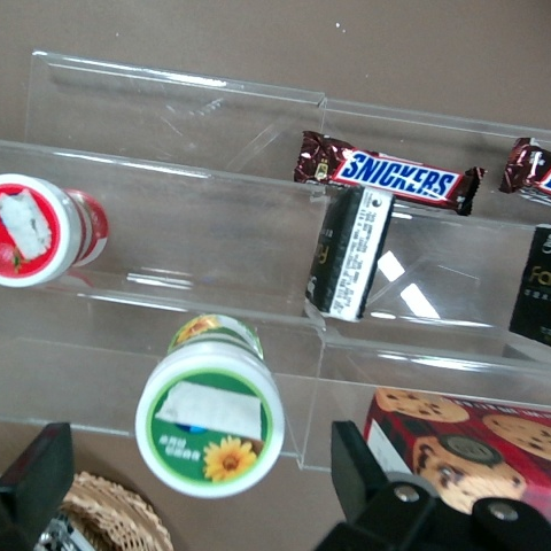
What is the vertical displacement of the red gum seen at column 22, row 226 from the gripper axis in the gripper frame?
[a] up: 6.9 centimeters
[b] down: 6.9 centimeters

a

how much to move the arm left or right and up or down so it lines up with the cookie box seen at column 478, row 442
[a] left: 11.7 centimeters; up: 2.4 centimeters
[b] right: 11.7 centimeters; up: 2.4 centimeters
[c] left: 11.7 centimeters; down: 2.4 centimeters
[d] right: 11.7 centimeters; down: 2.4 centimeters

d

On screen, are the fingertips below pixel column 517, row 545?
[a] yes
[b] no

b

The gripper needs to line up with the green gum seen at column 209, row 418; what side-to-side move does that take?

Right: 0.2 centimeters.

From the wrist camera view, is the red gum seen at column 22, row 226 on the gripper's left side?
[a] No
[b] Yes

b

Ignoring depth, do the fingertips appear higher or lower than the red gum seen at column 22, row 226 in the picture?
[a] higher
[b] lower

b

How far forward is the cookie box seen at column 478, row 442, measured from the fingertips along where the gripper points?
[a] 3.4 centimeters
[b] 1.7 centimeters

a

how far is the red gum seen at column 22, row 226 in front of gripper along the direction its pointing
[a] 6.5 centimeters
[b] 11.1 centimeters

a

